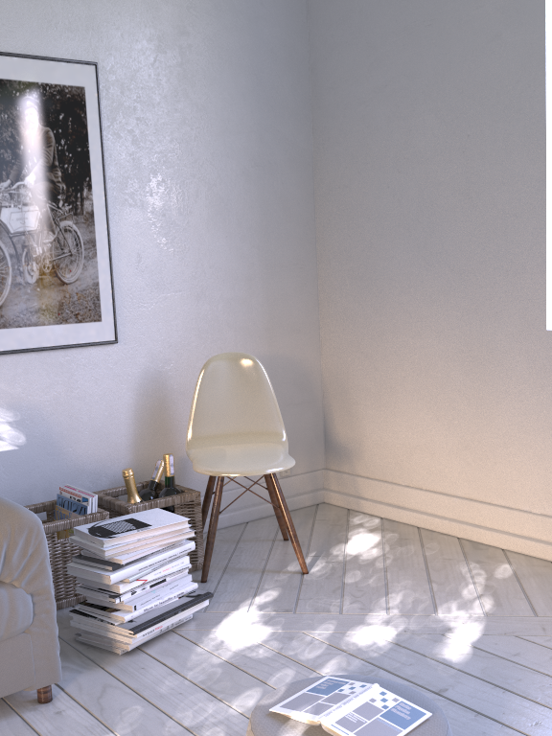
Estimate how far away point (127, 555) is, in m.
2.342
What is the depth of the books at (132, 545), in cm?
235.0
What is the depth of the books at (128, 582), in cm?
235.3
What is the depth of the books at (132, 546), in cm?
236.6
